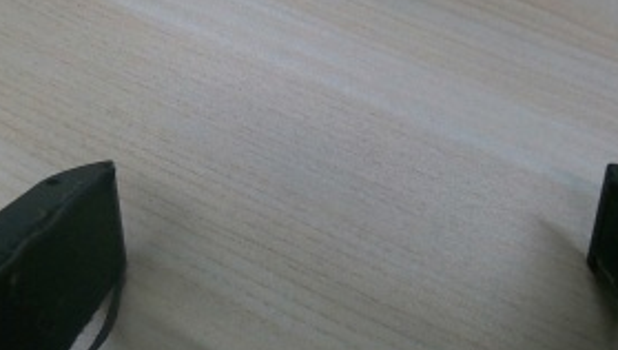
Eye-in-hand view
pixel 145,91 distance to camera ... 11.5 cm.
pixel 373,233 distance to camera ... 10.1 cm.
pixel 342,249 depth ... 10.0 cm.
which farther pixel 162,244 or pixel 483,7 ... Pixel 483,7.
pixel 430,271 z-depth ... 9.8 cm.
